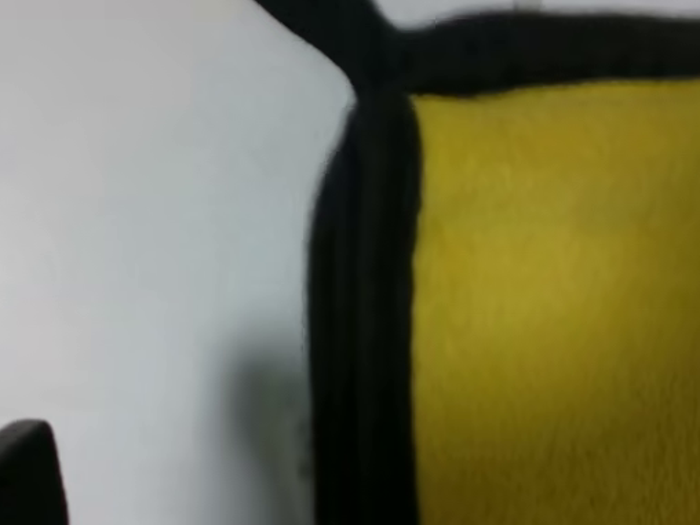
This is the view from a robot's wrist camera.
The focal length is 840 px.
The point at <531, 471> is at a depth of 17.5 centimeters.
The distance between the lens and the point at <255, 252> is 18.5 centimeters.
The distance separating the point at <15, 393> and the point at <371, 463> is roughly 7.8 centimeters.
From the viewpoint of this photo, the point at <371, 463> is 17.6 centimeters away.
From where the picture was taken, the point at <353, 121> is about 18.2 centimeters away.
A string stretched from the point at <255, 252> to the point at <531, 471> would measure 7.5 centimeters.
The distance between the lens and the point at <15, 393> is 18.5 centimeters.
